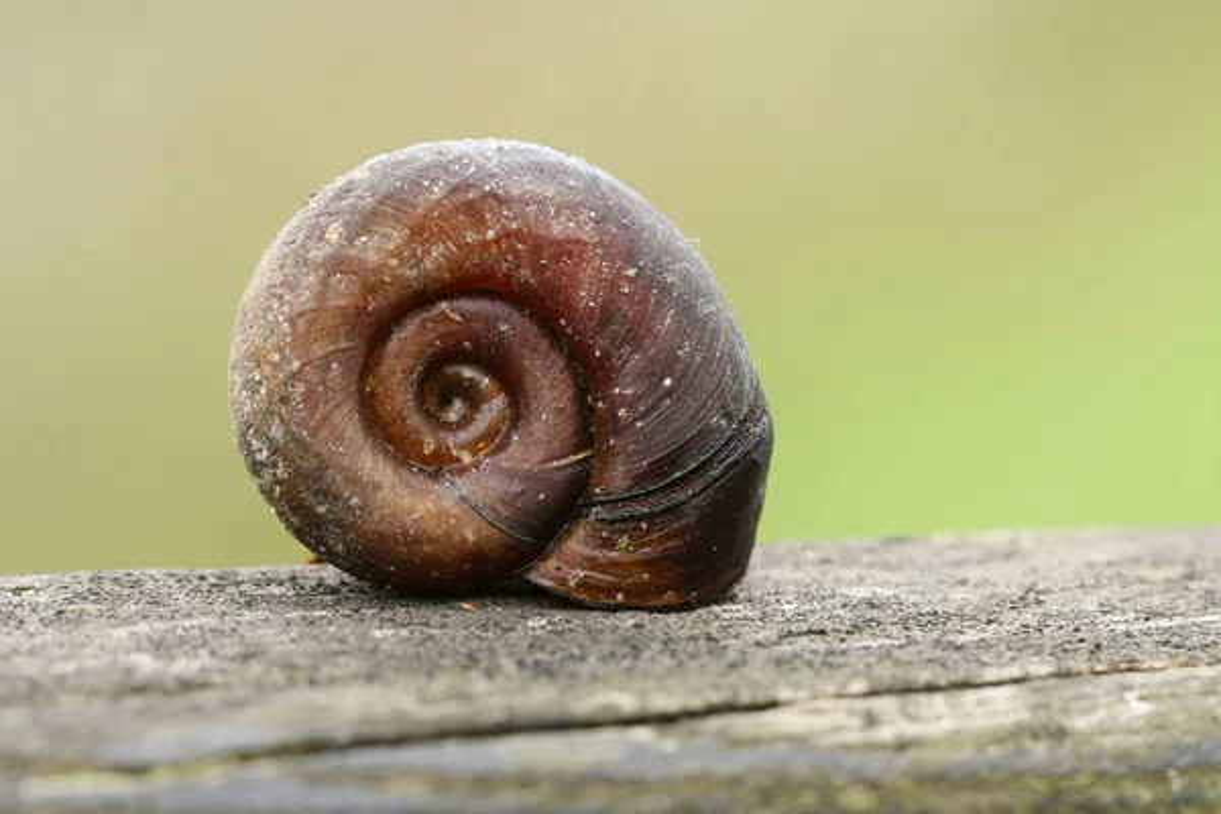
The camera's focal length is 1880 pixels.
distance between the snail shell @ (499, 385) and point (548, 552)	0.8 cm
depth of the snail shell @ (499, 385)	9.0 cm
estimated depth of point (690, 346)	9.0 cm
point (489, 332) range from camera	8.9 cm
